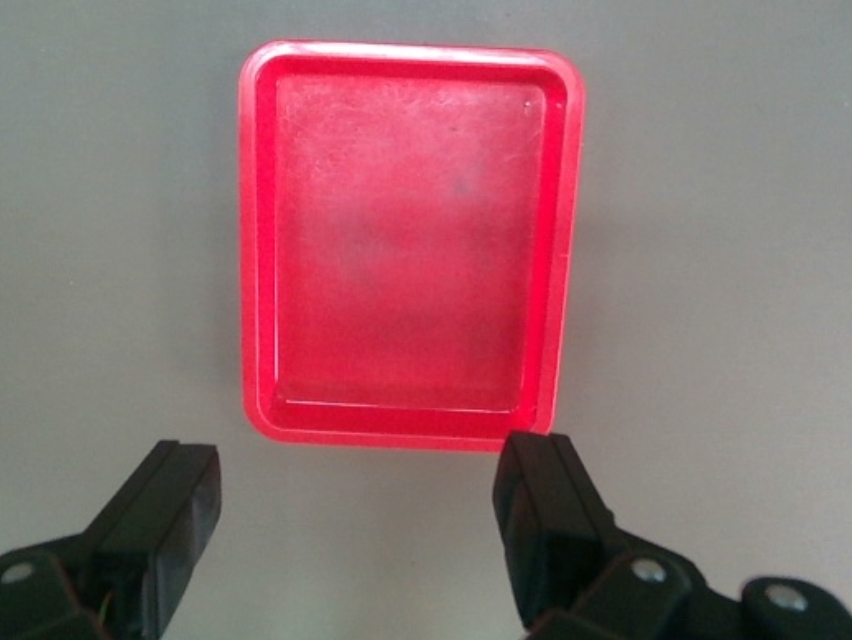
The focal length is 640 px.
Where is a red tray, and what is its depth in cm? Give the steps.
Position in the image: (408, 171)
Endpoints: (398, 445), (413, 47)
Span in the image = sqrt((413 - 398)**2 + (445 - 47)**2) = 398 px
Actual span ~ 32.8 cm
Distance = focal length * actual span / span in the image = 640 * 32.8 / 398 = 52.7 cm
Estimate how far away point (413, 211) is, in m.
0.531
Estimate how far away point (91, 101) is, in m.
0.521
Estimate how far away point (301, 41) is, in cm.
48.1
